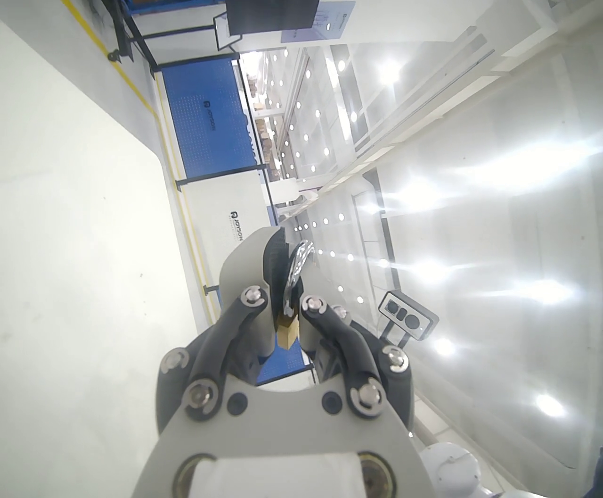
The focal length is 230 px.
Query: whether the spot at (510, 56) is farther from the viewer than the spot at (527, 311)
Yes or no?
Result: no
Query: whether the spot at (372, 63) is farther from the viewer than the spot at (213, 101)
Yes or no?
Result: yes
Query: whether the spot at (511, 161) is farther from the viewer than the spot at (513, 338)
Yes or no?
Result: no
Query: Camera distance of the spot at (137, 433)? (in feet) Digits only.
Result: 0.9
